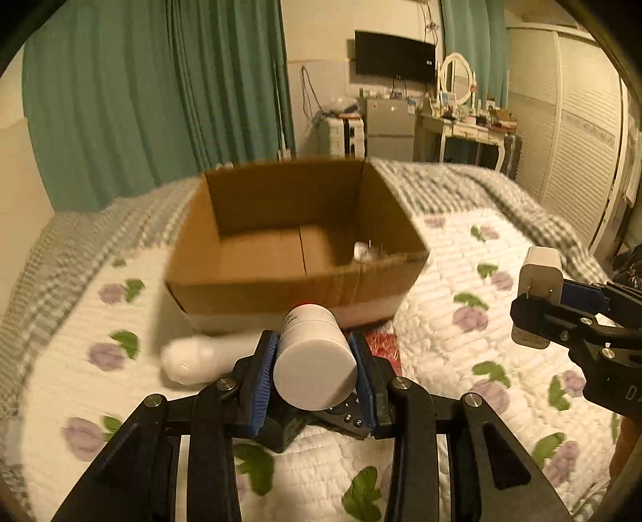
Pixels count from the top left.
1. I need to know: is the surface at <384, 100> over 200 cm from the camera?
No.
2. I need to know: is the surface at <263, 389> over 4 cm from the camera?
Yes.
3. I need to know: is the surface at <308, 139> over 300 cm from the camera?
No.
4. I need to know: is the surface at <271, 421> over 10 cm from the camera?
Yes.
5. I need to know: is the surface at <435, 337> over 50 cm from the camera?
No.
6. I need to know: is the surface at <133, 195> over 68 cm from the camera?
Yes.
